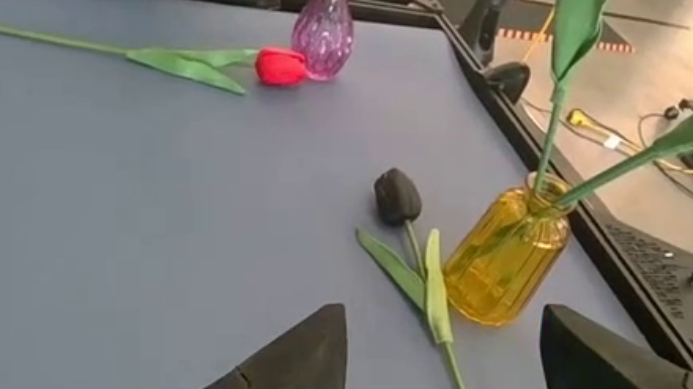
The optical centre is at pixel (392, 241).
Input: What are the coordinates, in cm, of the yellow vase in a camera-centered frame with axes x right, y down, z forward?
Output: (7.3, 0.5, 34.1)
